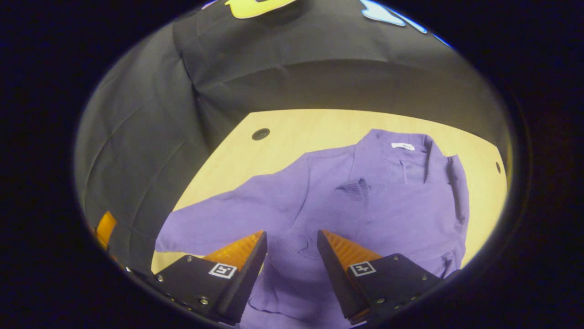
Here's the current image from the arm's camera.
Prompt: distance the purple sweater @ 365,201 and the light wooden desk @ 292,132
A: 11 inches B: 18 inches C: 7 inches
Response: A

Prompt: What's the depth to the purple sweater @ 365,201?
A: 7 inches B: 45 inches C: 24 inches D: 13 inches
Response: A

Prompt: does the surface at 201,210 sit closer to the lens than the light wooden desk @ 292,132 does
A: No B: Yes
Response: B

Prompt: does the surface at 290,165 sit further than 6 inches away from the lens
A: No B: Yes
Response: B

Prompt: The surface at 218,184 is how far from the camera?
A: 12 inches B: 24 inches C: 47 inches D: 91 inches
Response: A

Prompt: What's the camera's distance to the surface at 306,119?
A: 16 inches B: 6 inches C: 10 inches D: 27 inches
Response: A

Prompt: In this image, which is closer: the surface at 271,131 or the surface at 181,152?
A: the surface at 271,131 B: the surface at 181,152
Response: A

